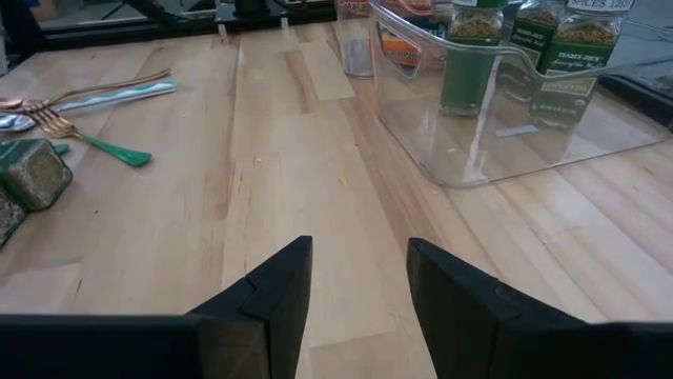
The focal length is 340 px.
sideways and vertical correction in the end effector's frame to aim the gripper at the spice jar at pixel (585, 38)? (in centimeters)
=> right 17.3 centimetres; up 7.2 centimetres
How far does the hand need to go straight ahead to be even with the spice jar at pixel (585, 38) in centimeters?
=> 17.5 centimetres
